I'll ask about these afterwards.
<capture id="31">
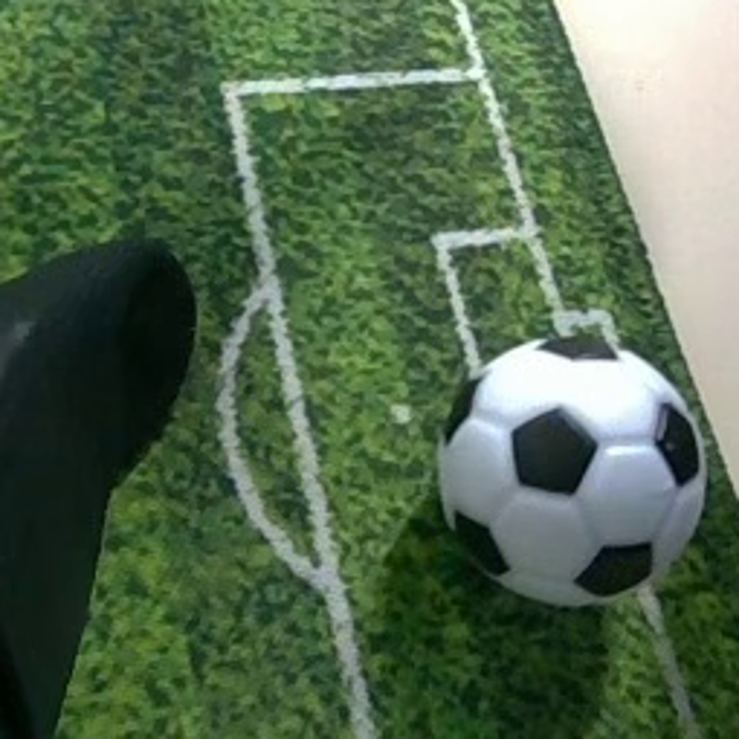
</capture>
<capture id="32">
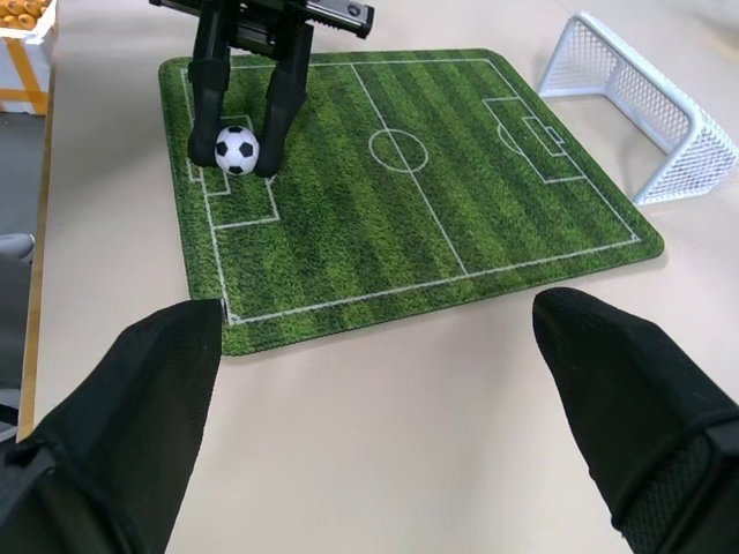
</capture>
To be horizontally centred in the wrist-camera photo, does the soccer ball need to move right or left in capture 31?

left

